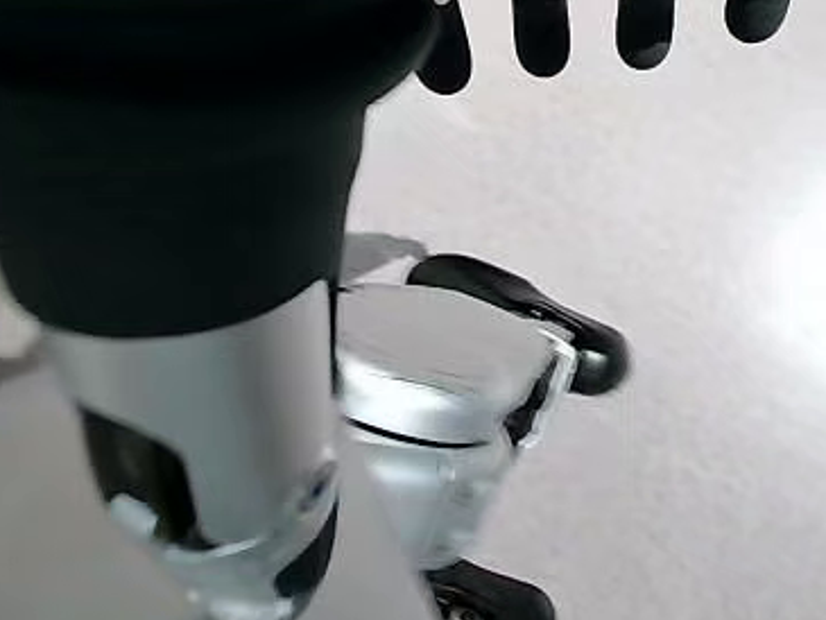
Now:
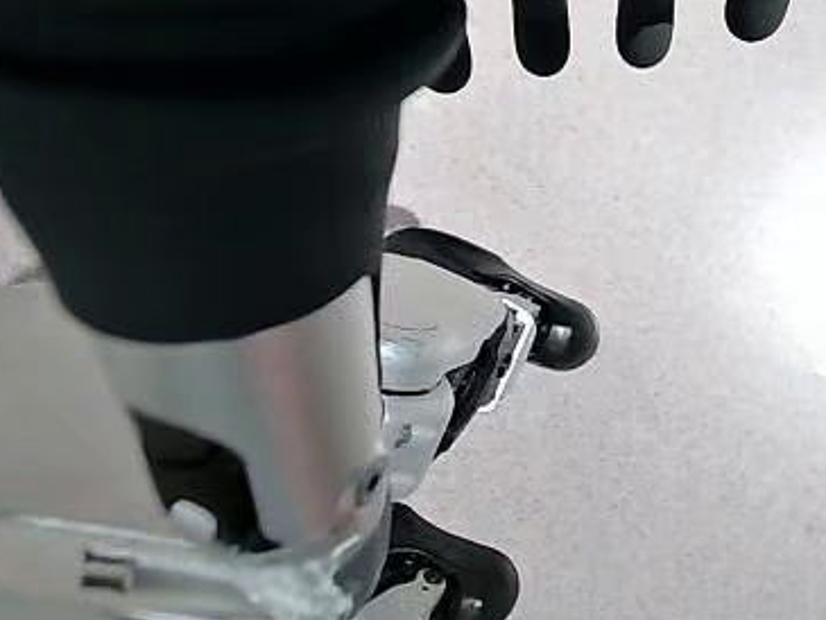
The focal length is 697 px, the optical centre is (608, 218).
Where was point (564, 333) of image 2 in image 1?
[599, 360]
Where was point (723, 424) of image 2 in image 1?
[762, 447]
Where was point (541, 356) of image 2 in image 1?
[577, 384]
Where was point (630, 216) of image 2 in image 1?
[659, 237]
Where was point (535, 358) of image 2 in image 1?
[572, 388]
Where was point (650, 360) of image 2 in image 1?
[686, 384]
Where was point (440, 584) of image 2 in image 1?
out of view
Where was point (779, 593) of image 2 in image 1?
out of view
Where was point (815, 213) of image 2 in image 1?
out of view
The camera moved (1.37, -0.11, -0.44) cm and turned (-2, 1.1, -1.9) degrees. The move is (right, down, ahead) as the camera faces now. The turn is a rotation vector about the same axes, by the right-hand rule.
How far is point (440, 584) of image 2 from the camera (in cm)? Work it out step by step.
In image 1: out of view, so can't triangulate
Depth: about 54.2 cm
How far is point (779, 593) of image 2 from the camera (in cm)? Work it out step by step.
In image 1: out of view, so can't triangulate
Depth: about 60.1 cm
